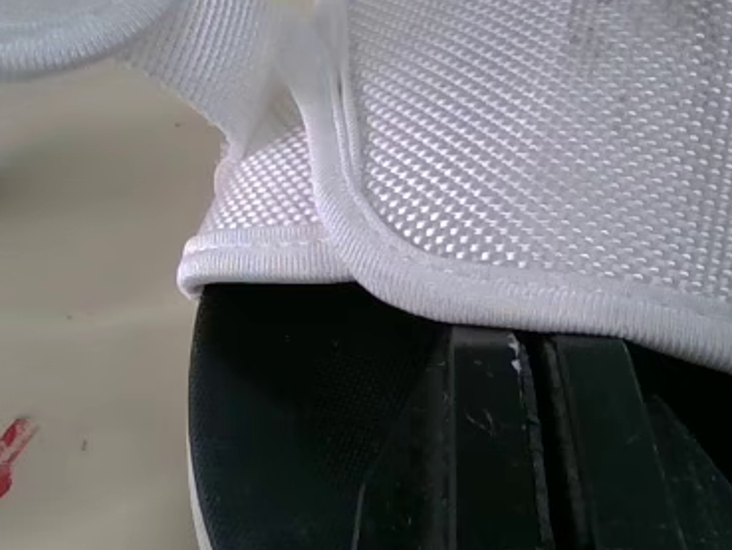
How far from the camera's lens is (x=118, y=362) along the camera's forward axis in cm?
14.4

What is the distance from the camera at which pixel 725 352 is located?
0.257ft

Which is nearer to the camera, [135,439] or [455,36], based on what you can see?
[455,36]

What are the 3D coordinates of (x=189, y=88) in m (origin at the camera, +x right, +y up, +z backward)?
(-0.024, 0.025, -0.107)

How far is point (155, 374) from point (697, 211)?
9.7 cm

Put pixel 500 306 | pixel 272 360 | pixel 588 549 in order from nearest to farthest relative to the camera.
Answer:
pixel 588 549, pixel 500 306, pixel 272 360

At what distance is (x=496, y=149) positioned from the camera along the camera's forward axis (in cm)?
9.2

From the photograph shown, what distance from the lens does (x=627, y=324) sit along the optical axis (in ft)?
0.257

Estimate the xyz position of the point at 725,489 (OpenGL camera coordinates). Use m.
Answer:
(0.030, -0.018, -0.063)

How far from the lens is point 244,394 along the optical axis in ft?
0.366

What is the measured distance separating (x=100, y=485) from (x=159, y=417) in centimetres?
1.4

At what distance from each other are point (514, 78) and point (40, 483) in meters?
0.098

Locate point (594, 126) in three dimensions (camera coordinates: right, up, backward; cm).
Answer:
(2.7, 1.8, -9.0)

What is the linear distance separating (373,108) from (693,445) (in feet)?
0.196

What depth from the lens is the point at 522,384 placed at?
71mm

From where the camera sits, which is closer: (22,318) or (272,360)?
(272,360)

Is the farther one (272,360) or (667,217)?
(272,360)

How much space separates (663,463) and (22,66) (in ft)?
0.244

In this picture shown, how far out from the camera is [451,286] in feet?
0.276

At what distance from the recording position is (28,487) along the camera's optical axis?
131 millimetres

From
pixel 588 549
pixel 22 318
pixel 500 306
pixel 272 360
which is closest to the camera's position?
pixel 588 549

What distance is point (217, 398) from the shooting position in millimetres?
112

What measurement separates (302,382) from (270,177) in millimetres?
29
